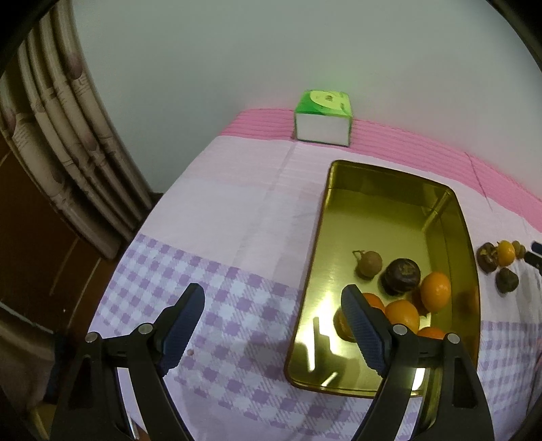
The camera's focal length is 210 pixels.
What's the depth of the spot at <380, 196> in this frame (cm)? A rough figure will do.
Around 25 cm.

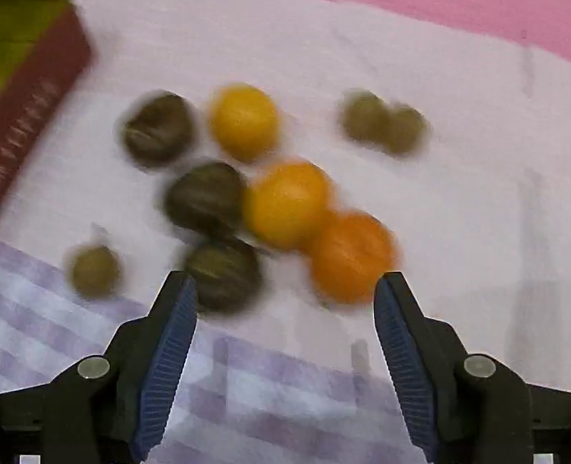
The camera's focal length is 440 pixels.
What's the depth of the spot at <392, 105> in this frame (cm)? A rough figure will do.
Around 24 cm.

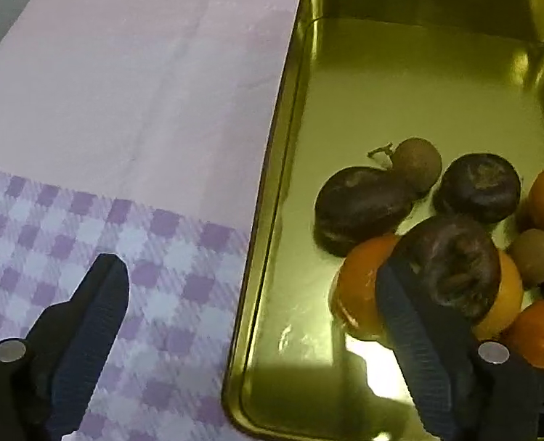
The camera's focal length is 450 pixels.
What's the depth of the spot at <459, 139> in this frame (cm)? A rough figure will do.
Around 22 cm.

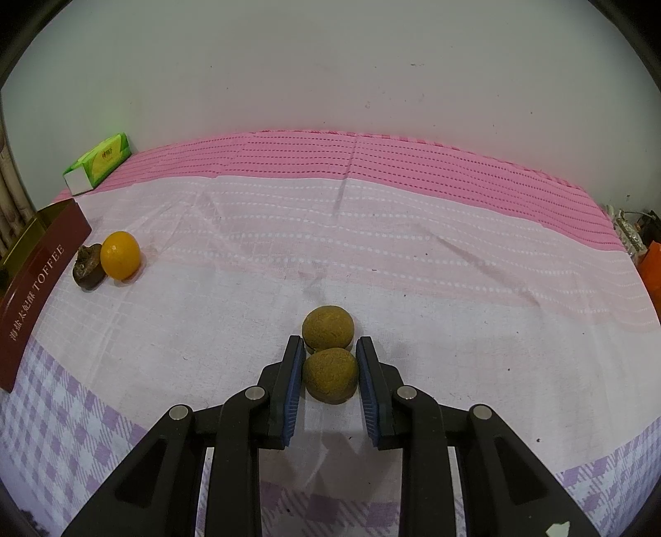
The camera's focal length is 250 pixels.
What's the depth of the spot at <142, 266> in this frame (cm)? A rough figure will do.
Around 16 cm.

